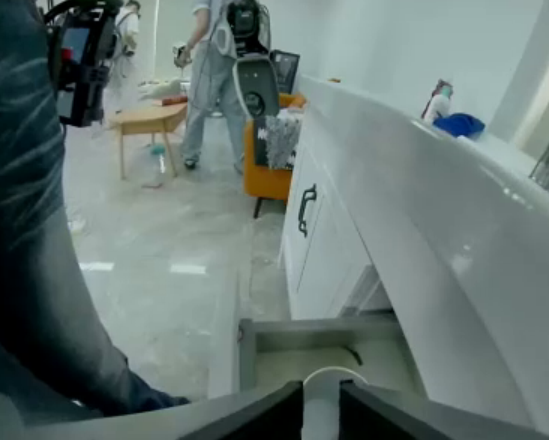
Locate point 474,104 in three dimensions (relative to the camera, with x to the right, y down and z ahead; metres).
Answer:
(0.583, -0.399, 0.513)

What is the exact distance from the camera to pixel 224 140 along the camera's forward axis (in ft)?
7.807

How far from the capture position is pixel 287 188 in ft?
4.165

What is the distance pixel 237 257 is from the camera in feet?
3.646

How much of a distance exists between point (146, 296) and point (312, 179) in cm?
84.3

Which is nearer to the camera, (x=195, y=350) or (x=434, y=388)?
(x=434, y=388)

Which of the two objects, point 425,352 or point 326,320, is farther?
point 326,320

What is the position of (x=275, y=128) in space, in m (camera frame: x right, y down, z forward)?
(-0.005, -0.437, 1.082)

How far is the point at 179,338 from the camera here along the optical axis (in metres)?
0.758

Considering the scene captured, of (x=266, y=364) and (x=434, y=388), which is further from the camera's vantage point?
(x=266, y=364)

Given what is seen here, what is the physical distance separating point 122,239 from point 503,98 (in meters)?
1.675

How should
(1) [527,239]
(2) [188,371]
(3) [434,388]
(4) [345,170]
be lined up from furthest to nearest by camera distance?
1. (2) [188,371]
2. (4) [345,170]
3. (3) [434,388]
4. (1) [527,239]

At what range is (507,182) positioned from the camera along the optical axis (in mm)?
56

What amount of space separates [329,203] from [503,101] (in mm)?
608

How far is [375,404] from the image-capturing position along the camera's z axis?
61 millimetres

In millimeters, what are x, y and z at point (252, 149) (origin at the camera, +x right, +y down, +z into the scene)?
(-113, -352, 1148)

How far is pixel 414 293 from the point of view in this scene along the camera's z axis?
14.6cm

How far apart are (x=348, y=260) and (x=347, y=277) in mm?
23

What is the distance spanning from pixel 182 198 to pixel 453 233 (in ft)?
5.142

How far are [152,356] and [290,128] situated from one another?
1.129m

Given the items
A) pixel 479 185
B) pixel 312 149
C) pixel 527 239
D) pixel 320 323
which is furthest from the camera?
pixel 312 149

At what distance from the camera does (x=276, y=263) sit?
1.095 m

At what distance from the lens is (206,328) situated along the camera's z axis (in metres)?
0.798
